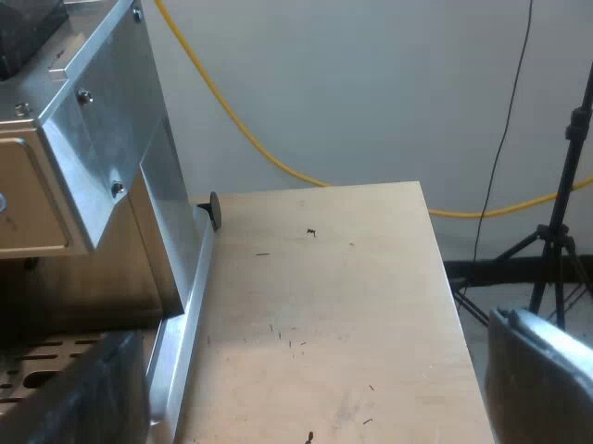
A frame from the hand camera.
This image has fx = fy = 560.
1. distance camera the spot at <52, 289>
554 millimetres
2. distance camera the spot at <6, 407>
497 millimetres
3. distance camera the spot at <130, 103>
471 millimetres
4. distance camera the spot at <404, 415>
529 millimetres
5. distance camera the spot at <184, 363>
545 millimetres
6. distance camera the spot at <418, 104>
1236 millimetres
